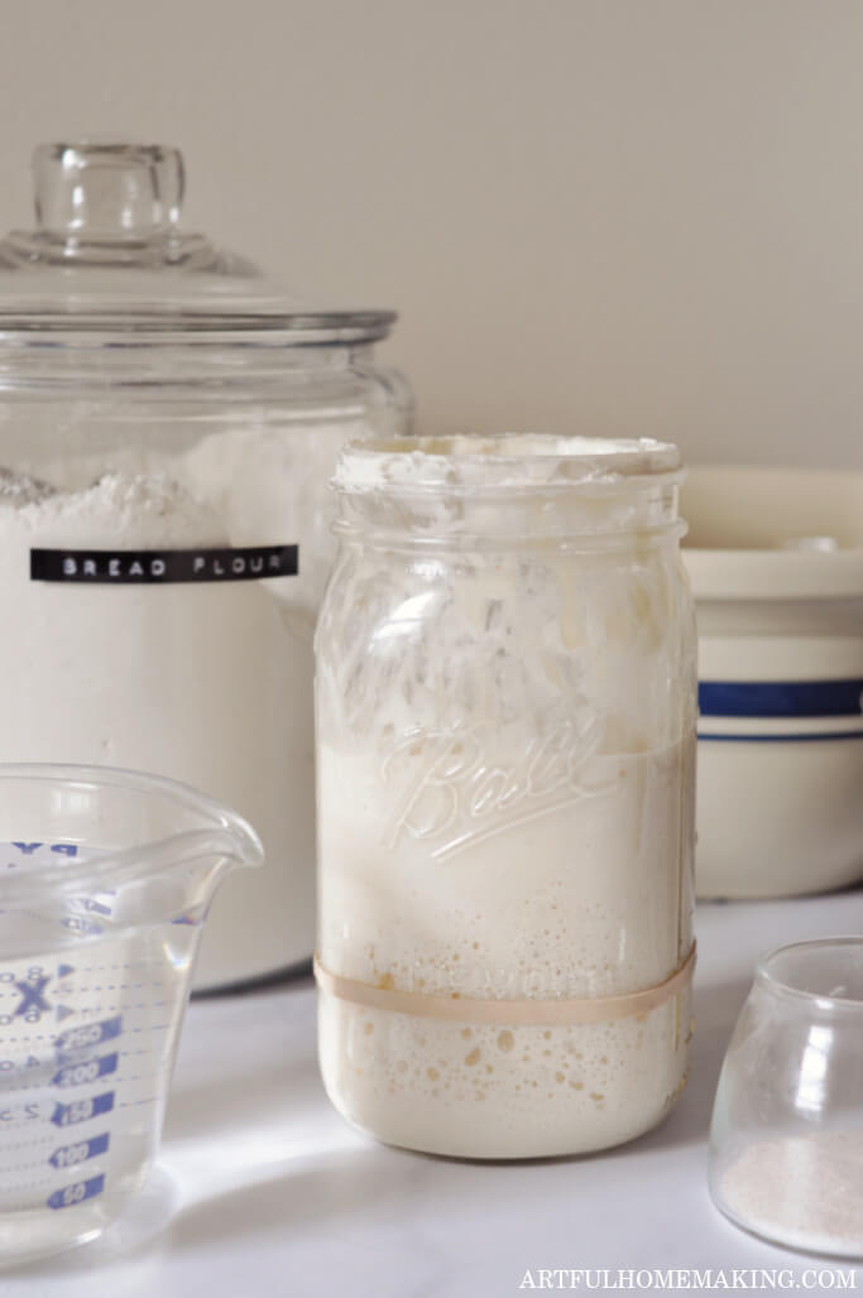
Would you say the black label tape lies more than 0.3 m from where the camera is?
Yes
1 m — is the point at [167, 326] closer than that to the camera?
Yes
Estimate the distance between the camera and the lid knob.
The camera is 0.715 m from the lid knob.
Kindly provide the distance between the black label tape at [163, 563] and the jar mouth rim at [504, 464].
Somewhere around 0.124 m.
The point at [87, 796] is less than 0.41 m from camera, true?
No
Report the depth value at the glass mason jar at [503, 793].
Roughly 0.593 m.
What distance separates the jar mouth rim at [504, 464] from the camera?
The depth is 0.588 m.
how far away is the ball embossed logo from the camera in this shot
Maybe 0.594 m.
